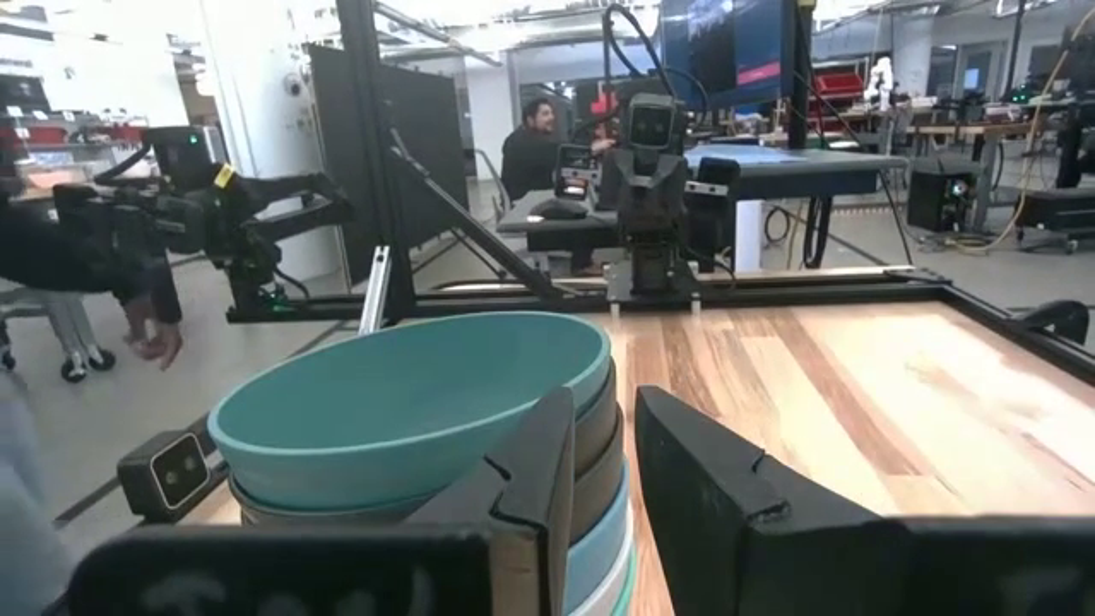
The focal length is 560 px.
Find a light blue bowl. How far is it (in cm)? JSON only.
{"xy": [351, 430], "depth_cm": 25.7}
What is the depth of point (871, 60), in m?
4.919
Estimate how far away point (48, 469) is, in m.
1.966
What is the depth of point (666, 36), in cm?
133.0
